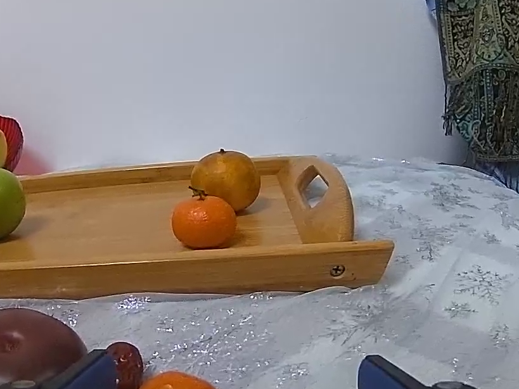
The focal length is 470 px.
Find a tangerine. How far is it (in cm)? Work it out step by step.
Pixel: (203, 222)
Endpoints: (173, 212), (234, 233)
Size in pixels = √((234 - 173)² + (233 - 212)²) = 65 px
Actual size ≈ 4.2 cm
Depth = focal length × actual size / size in pixels = 470 × 4.2 / 65 = 30.4 cm
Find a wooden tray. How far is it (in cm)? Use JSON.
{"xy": [94, 233], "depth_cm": 35.4}
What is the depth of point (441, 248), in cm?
31.1
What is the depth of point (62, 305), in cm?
24.8
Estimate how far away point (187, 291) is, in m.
0.257
